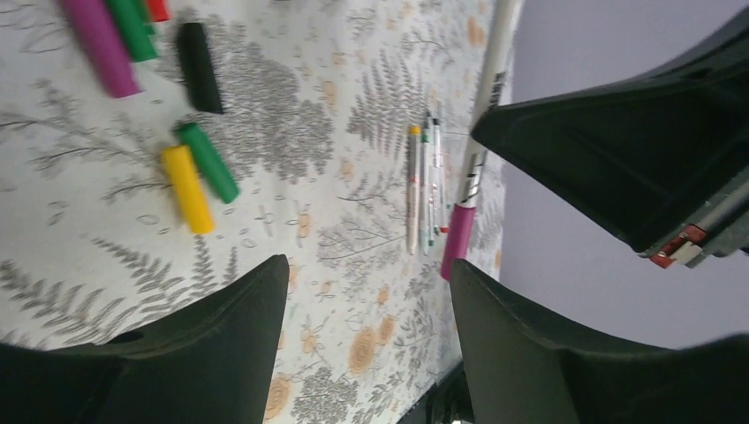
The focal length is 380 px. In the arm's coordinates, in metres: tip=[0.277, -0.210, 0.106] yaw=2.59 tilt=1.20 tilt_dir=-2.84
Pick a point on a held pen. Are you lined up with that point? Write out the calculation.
Held pen: pixel (457, 238)
Spot straight below the gripper: (211, 241)
Gap right in the picture ≈ 0.050 m
Gap up in the picture ≈ 0.004 m
Picture right, in the arm's axes = (cos(yaw), sin(yaw)) = (cos(2.59), sin(2.59)) = (-0.852, 0.524)
Picture up, in the arm's axes = (-sin(yaw), cos(yaw)) = (-0.524, -0.852)
Move = gap right * picture right + gap up * picture up = 0.050 * (-0.852, 0.524) + 0.004 * (-0.524, -0.852) = (-0.045, 0.023) m
New position = tip + move = (0.277, -0.210) + (-0.045, 0.023) = (0.232, -0.187) m
Length of the move = sqrt((-0.045)^2 + 0.023^2) = 0.051 m
Lined up (within 0.02 m)? 0.051 >= 0.02, so no
